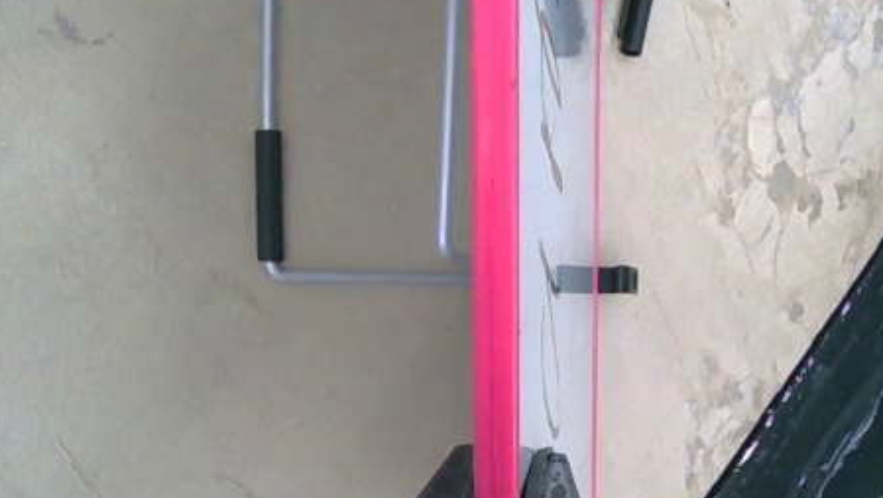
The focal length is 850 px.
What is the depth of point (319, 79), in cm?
34.8
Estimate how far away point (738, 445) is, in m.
0.491
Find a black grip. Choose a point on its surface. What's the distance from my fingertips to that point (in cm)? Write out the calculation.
Where the fingertips would meet: pixel (508, 467), depth ≈ 14.8 cm
Black grip: pixel (272, 168), depth ≈ 33.9 cm
Forward = object depth - fingertip depth = 33.9 - 14.8 = 19.1 cm
Right of the fingertips ≈ -10.5 cm
Down from the fingertips ≈ -8.8 cm
Distance = sqrt(forward^2 + right^2 + down^2) = sqrt(19.1^2 + (-10.5)^2 + (-8.8)^2) = 23.5 cm
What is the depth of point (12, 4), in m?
0.292
